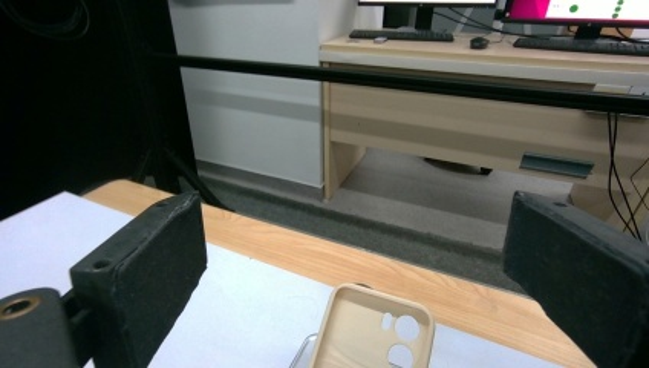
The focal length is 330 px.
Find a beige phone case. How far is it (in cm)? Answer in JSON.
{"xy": [377, 328], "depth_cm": 25.3}
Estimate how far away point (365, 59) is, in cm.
124.6
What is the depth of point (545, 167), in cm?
119.7
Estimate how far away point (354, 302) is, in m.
0.264
